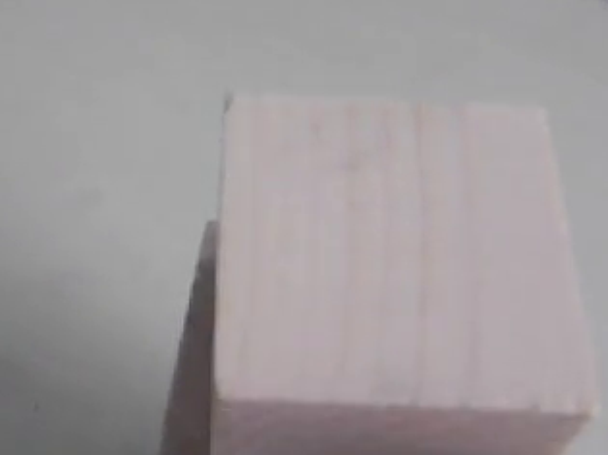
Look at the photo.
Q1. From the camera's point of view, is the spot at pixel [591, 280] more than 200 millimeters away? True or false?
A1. True

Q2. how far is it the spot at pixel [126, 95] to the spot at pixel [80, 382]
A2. 133 millimeters

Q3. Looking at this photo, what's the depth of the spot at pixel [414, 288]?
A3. 99 millimeters

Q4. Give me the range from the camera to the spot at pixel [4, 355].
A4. 332 millimeters

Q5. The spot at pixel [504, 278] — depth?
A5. 101 millimeters

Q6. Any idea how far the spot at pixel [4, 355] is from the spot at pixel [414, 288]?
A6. 265 millimeters

